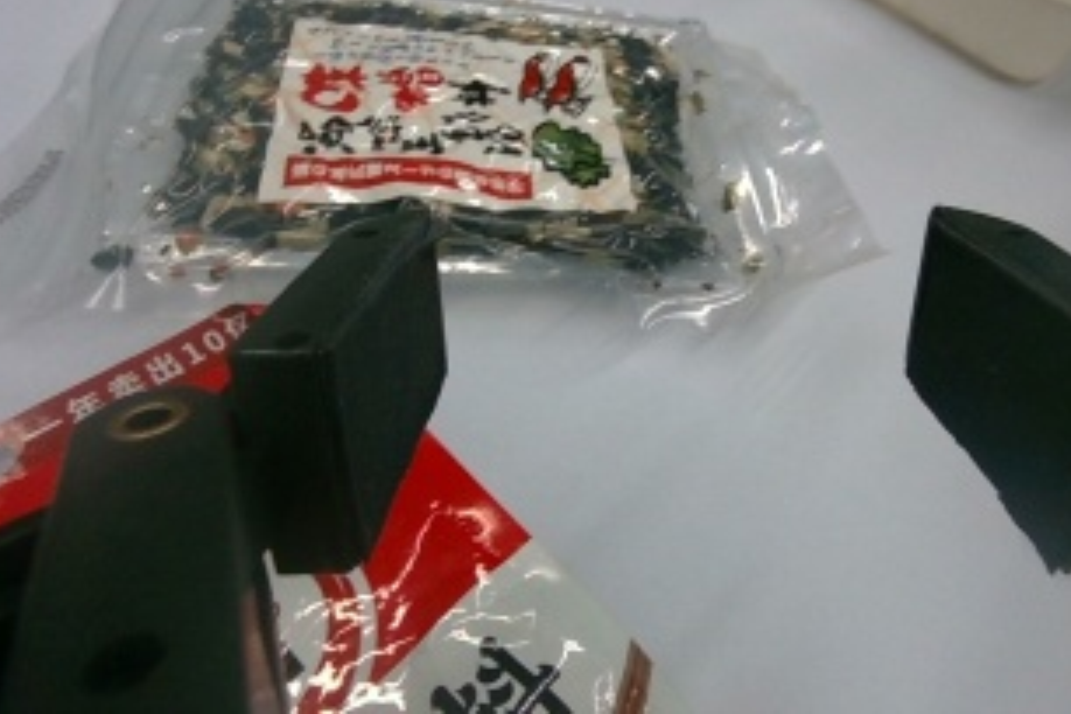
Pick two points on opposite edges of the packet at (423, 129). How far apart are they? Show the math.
Real size ≈ 27.3 cm
Edges: (40, 117), (821, 142)
Apparent size = √((821 − 40)² + (142 − 117)²) = 781 px
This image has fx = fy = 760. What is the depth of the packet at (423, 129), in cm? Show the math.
Depth = focal length × real size / apparent size = 760 × 27.3 / 781 = 26.6 cm
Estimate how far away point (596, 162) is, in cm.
27.0
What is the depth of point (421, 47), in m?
0.292
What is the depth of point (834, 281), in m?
0.283
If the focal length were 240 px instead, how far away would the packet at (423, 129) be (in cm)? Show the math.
Depth = focal length × real size / apparent size = 240 × 27.3 / 781 = 8.4 cm
